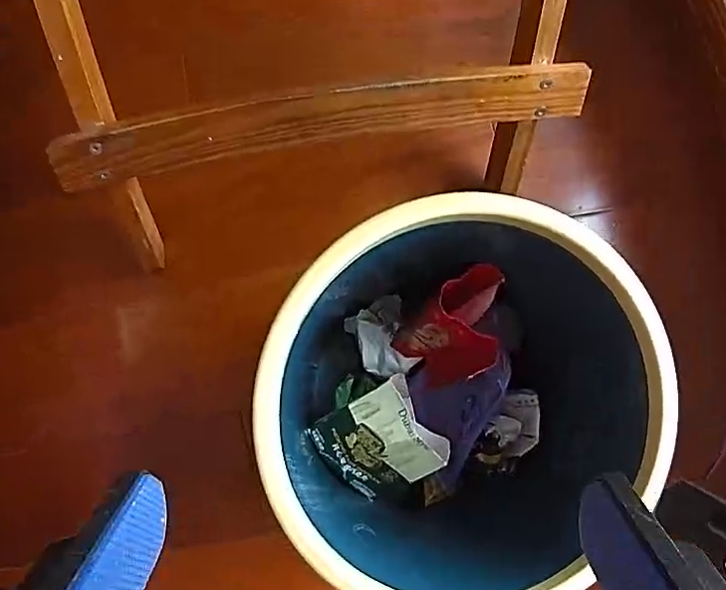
Question: What's the range from the camera to pixel <430, 237>? Tell me briefly.
Answer: About 40.5 centimetres from the camera.

Question: Camera distance of pixel <411, 548>? Tell me briefly.
Answer: Somewhere near 41.2 centimetres.

Question: Check whether pixel <725, 520> lies at a greater depth than pixel <453, 159>.
Answer: no

Question: More than 120 centimetres between the camera and pixel <239, 191>?
Answer: no

Question: distance pixel <411, 548> and pixel <725, 520>
Answer in a sentence.
Answer: My estimate is 32.0 centimetres.

